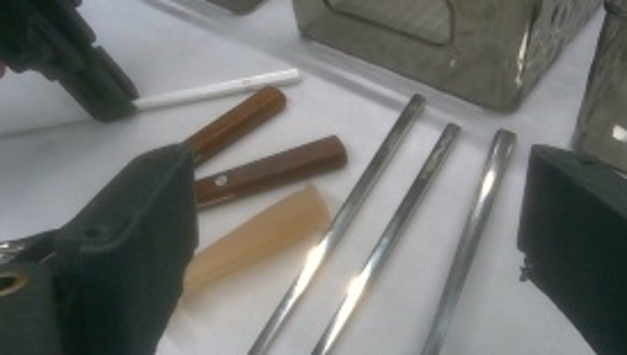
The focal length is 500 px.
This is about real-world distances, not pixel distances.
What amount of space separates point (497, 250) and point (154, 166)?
16.1 cm

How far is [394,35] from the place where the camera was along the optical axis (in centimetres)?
26.2

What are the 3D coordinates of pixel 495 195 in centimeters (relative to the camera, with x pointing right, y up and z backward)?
(8.1, -0.8, -22.2)

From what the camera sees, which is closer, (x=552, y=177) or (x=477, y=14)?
(x=552, y=177)

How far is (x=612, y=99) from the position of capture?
7.77 inches

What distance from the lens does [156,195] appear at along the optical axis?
7.8cm

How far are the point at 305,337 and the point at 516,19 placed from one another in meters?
0.158

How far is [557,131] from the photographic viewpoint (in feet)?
0.789

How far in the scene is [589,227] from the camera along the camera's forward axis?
8.2 centimetres

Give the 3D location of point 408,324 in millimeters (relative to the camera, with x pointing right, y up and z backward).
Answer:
(36, -55, -193)

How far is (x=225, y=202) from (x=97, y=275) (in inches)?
7.11

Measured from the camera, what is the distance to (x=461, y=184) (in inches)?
9.06

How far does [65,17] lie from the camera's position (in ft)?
0.864

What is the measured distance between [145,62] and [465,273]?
25.1 cm

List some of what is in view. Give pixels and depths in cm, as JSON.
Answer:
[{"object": "spoon", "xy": [467, 243], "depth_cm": 20.6}, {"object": "stick", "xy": [218, 90], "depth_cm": 29.8}]

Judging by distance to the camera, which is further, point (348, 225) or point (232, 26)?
point (232, 26)

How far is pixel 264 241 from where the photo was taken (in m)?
0.218

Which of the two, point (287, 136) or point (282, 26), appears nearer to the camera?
point (287, 136)
